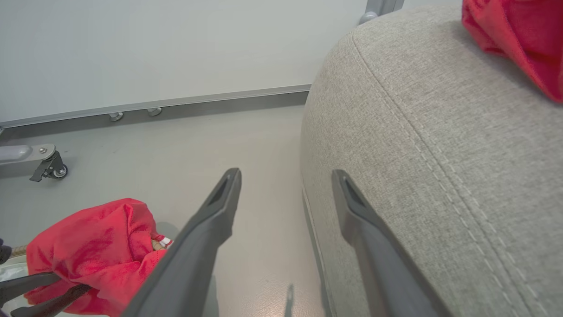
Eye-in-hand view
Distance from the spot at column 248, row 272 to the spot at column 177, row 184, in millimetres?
About 249 millimetres
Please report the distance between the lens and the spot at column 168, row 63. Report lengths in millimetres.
About 489 millimetres
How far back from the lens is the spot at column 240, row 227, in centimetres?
About 43.8 centimetres
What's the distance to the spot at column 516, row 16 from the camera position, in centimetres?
About 11.9 centimetres
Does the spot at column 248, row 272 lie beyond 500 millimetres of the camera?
No
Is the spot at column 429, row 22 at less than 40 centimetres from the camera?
Yes
